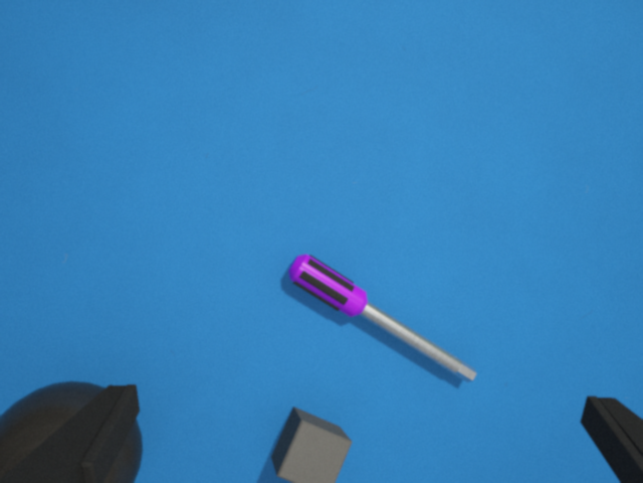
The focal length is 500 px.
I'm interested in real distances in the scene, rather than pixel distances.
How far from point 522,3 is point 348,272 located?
7.18 inches

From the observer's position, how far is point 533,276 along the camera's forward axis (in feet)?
0.898

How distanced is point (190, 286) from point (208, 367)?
0.039 meters

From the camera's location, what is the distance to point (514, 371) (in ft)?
0.877

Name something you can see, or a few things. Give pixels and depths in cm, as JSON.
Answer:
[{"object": "ball", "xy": [49, 417], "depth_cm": 17.7}, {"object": "block", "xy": [309, 449], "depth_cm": 21.8}, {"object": "screwdriver", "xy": [357, 303], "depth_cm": 23.7}]

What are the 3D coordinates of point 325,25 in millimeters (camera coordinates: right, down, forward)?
(2, -111, 259)

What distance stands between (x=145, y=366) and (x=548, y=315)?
0.685 ft

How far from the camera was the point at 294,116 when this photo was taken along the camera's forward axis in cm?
25.3

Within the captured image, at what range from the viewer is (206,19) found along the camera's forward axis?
24.7 centimetres

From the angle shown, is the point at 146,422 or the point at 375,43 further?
the point at 375,43

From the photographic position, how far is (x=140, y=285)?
0.761 ft

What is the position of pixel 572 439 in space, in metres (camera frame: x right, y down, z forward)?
(0.135, 0.106, 0.271)

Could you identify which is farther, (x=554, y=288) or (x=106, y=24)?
(x=554, y=288)

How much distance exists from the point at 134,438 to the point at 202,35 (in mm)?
184

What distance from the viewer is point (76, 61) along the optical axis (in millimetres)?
233

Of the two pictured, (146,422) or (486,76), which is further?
(486,76)

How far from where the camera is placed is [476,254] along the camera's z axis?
0.878ft

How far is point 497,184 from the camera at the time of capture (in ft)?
0.896
